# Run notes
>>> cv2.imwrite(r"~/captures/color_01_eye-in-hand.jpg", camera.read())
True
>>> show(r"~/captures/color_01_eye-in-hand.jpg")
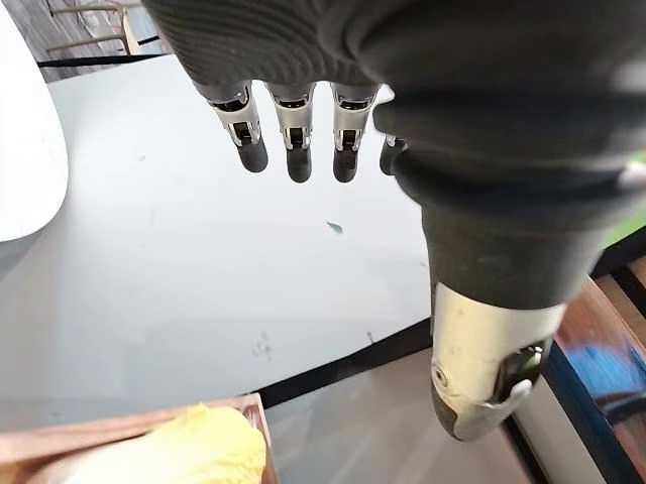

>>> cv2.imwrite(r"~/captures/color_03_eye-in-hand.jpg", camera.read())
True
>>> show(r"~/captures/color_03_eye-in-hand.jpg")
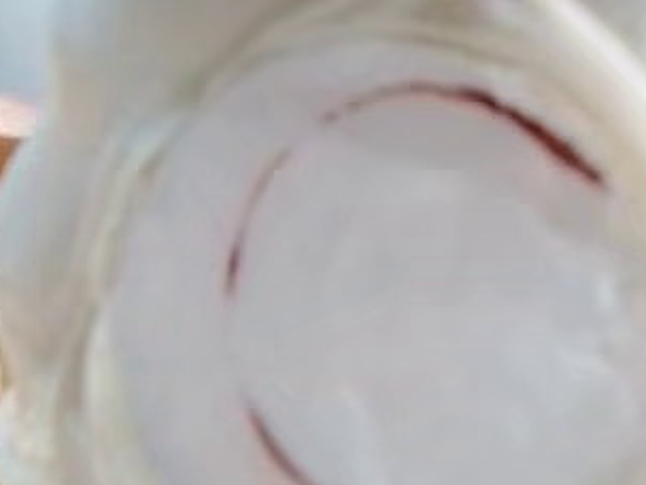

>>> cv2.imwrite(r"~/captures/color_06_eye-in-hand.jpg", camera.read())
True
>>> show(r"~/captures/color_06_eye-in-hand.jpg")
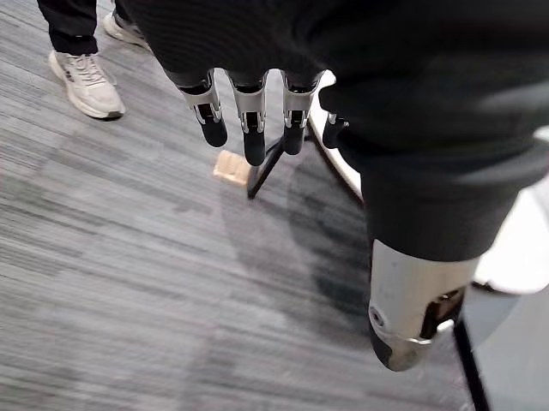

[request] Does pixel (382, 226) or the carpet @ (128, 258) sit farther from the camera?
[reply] the carpet @ (128, 258)
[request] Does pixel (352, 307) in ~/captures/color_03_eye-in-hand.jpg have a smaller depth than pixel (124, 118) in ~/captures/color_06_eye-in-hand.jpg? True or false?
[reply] true
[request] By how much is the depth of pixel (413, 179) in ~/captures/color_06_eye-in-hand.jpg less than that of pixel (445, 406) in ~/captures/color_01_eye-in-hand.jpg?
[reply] 3.5 centimetres
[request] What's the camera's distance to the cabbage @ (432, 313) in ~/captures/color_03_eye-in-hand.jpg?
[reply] 10.2 centimetres
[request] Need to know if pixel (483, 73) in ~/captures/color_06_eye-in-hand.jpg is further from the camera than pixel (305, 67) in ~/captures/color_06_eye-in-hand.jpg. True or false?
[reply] false
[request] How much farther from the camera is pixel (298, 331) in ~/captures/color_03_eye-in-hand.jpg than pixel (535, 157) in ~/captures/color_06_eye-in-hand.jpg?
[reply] 3.7 centimetres
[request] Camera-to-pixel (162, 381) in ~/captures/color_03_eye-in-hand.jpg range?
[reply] 10.9 centimetres
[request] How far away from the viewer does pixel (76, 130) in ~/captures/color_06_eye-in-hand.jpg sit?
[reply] 67.3 centimetres
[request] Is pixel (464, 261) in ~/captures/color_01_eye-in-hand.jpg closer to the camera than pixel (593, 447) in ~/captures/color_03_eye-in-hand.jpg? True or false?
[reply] true
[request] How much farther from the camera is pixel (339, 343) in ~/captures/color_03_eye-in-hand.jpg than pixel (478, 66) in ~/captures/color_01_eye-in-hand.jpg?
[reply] 5.7 centimetres
